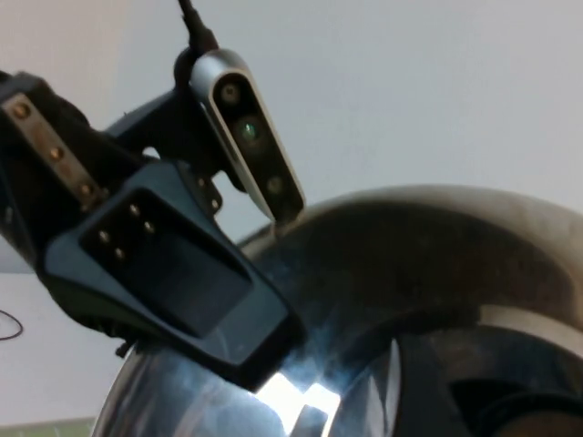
camera range to the surface at x=268, y=21: 71 centimeters
spatial distance the surface at x=199, y=259 to the surface at x=268, y=21: 62 centimeters
the surface at x=398, y=368 distance from lens: 10 centimeters
the surface at x=558, y=147 depth from viewpoint: 58 centimeters
measured depth of the surface at x=97, y=240: 16 centimeters
straight-line distance the surface at x=78, y=44 to the surface at x=397, y=164: 52 centimeters
the surface at x=78, y=44 z-depth: 83 centimeters
